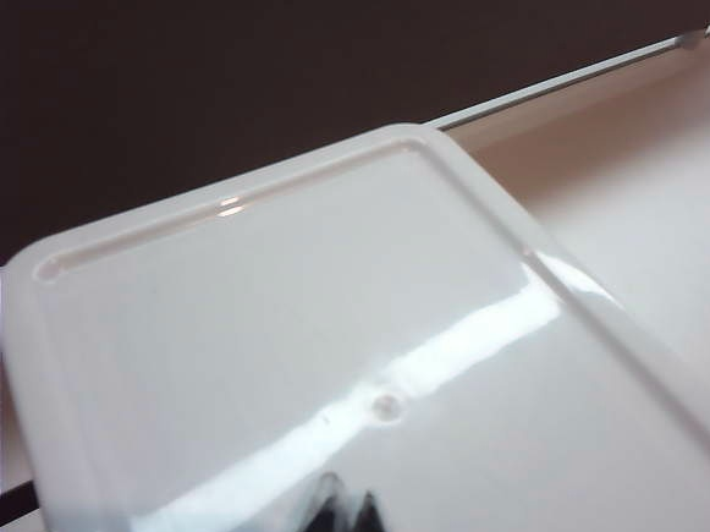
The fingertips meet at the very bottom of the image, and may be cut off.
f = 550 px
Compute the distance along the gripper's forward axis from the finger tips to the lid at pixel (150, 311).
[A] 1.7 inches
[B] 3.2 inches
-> A
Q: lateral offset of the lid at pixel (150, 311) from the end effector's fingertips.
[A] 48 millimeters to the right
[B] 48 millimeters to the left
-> B
